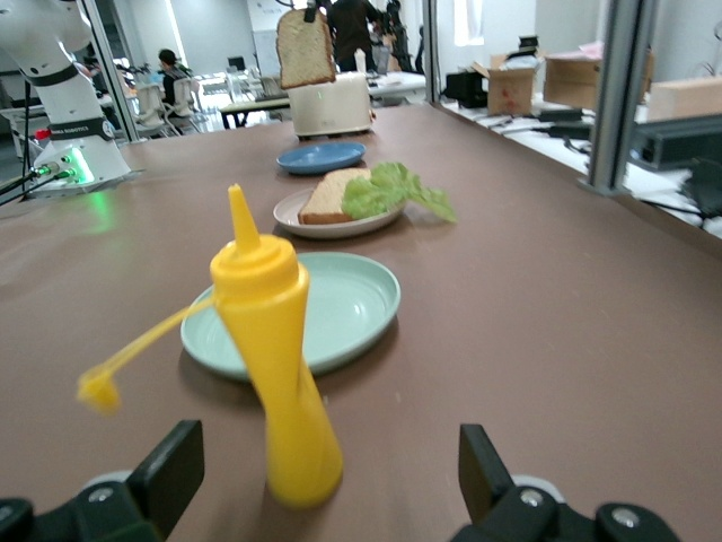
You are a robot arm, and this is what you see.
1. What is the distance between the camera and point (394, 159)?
about 95.8 cm
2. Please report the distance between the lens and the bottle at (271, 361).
about 20.0 cm
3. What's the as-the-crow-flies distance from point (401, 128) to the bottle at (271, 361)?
about 120.6 cm
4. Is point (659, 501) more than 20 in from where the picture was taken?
no
